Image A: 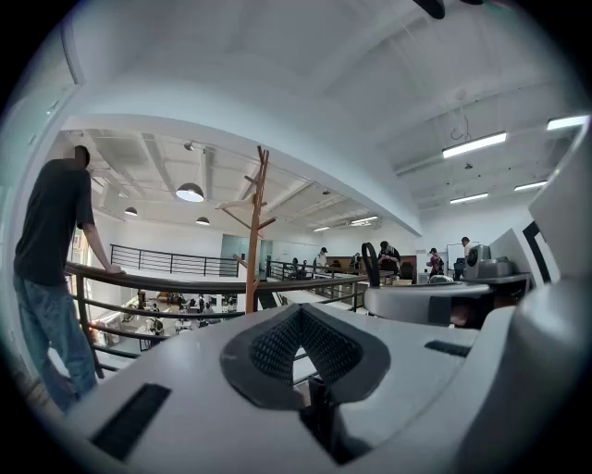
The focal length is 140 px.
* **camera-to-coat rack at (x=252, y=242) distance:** 0.59 m
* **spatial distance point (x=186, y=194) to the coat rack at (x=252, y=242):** 2.54 m
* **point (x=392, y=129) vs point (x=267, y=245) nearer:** Point (x=392, y=129)
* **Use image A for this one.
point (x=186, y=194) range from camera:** 2.12 m
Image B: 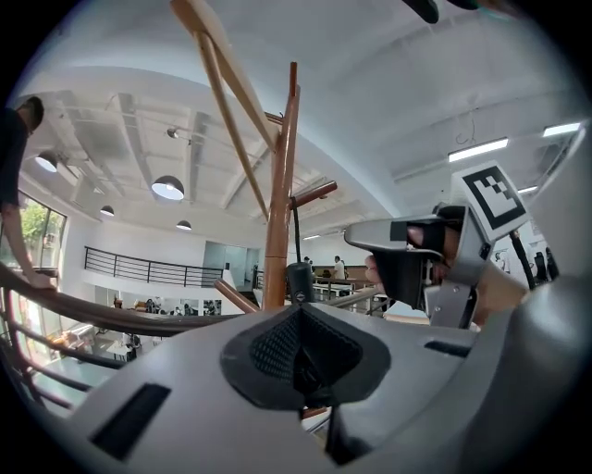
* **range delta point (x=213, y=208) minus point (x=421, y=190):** 2.14 m
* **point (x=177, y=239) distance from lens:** 4.39 m
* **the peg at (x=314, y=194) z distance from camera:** 0.22 m
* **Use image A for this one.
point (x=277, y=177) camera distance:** 4.29 m
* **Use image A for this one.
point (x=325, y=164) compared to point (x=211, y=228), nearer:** Point (x=325, y=164)
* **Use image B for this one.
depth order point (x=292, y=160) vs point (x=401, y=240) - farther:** Point (x=292, y=160)
